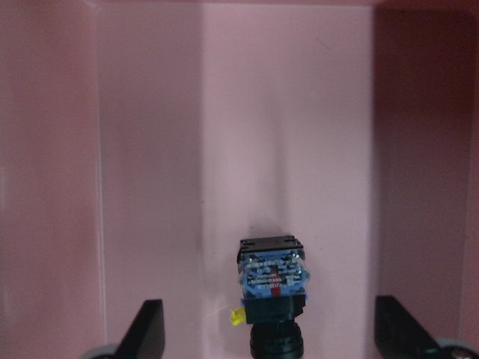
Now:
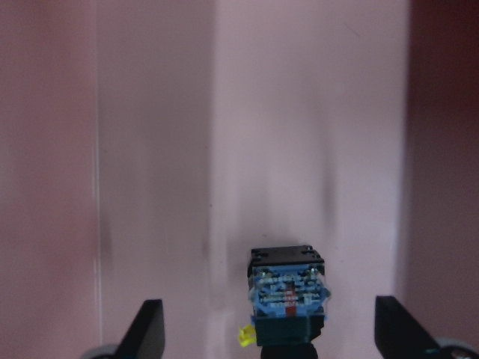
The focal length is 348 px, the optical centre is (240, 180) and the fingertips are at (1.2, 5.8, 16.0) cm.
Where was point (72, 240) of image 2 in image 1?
[80, 234]
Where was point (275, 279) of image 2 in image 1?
[260, 264]
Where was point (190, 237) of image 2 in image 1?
[185, 231]
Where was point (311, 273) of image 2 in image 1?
[292, 257]
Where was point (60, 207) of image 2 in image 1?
[71, 204]
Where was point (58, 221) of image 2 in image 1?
[69, 216]
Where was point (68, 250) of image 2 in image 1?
[77, 243]
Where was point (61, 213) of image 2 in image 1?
[71, 209]
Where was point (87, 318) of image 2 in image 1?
[93, 308]
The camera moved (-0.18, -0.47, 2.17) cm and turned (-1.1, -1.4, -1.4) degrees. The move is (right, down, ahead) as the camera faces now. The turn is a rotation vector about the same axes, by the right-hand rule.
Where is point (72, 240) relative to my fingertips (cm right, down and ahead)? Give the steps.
Same point in image 1: (80, 234)
Lens distortion: small
With the camera's turn undone = (80, 234) rotated by (1.1, 1.4, 1.4) degrees = (89, 223)
Shift in x = 89 - 72 = 17 px
Pixels from centre = 89 - 240 = -151 px
Depth = (focal length * move right - pixels from centre * move ahead) / shift = (348 * (-0.18) - (-151) * 2.17) / 17 = (-62.64 - (-327.67)) / 17 = 265.03 / 17 = 15.6 cm
Right of the camera = (x - centre x) * depth / focal length = (72 - 240) * 15.6 / 348 = -7.5 cm
Down from the camera = (y - centre y) * depth / focal length = (240 - 180) * 15.6 / 348 = 2.7 cm
Offset = (right, down, depth) - fingertips = (-7.5, 2.7, 15.6) - (1.2, 5.8, 16.0) = (-8.7, -3.1, -0.4) cm
Is that point where the fingertips would close? no
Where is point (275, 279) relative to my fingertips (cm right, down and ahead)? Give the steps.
Same point in image 1: (260, 264)
Lens distortion: small
With the camera's turn undone = (260, 264) rotated by (1.1, 1.4, 1.4) degrees = (266, 258)
Shift in y = 258 - 279 = -21 px
Pixels from centre = 258 - 180 = 78 px
Depth = (focal length * move down - pixels from centre * move ahead) / shift = (348 * (-0.47) - 78 * 2.17) / (-21) = (-163.56 - 169.26) / (-21) = -332.82 / (-21) = 15.8 cm
Right of the camera = (x - centre x) * depth / focal length = (275 - 240) * 15.8 / 348 = 1.6 cm
Down from the camera = (y - centre y) * depth / focal length = (279 - 180) * 15.8 / 348 = 4.5 cm
Offset = (right, down, depth) - fingertips = (1.6, 4.5, 15.8) - (1.2, 5.8, 16.0) = (0.4, -1.3, -0.2) cm
Is that point where the fingertips would close? maybe
